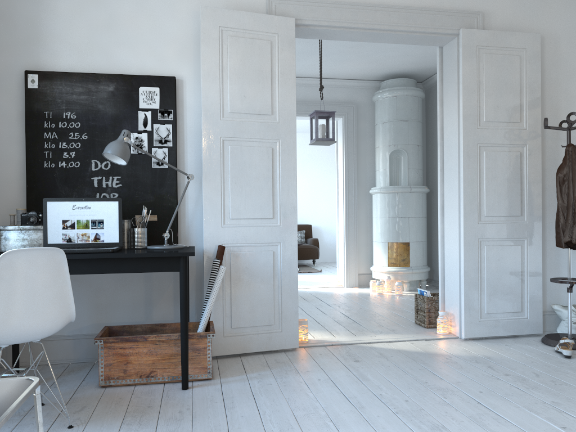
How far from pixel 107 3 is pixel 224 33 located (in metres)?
0.81

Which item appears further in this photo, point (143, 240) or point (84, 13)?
point (84, 13)

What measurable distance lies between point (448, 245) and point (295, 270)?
133cm

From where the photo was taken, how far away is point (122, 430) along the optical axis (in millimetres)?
2213

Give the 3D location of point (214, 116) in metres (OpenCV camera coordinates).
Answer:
(-0.49, -0.72, 3.32)

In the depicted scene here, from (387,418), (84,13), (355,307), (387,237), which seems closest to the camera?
(387,418)

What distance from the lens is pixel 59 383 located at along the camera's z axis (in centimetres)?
287

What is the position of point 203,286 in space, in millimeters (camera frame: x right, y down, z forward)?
(-565, 410, 3332)

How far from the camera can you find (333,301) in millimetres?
5649

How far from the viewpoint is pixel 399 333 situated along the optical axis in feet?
13.0

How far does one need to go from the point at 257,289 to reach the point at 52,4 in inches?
91.6

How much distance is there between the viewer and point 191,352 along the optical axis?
9.43 ft

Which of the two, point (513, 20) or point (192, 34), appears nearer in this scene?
point (192, 34)

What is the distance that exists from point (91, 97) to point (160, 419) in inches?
83.2

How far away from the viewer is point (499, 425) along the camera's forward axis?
2.23 meters

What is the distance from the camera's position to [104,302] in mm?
3358

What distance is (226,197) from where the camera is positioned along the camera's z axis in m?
3.36

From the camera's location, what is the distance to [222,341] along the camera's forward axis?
11.0 feet

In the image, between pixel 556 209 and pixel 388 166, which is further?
pixel 388 166

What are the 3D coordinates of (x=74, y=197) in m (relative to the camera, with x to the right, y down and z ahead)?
(-1.40, -0.18, 3.26)

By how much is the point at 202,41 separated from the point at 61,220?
146 centimetres

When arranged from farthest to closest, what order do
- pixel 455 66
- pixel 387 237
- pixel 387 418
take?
pixel 387 237 → pixel 455 66 → pixel 387 418

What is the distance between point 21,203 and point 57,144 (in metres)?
0.45
